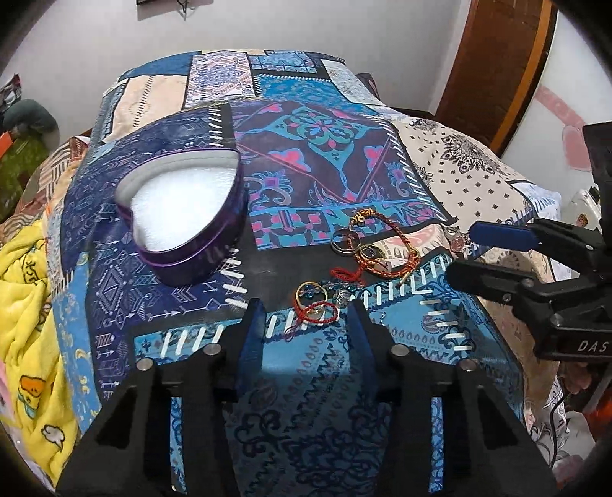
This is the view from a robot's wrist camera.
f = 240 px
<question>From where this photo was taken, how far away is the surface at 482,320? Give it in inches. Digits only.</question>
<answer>5.5</answer>
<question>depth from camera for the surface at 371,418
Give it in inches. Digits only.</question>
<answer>3.7</answer>
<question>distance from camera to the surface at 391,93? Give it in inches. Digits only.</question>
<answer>60.4</answer>
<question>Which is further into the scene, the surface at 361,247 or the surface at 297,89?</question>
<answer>surface at 297,89</answer>
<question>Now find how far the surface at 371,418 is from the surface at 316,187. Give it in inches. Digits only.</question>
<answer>6.9</answer>
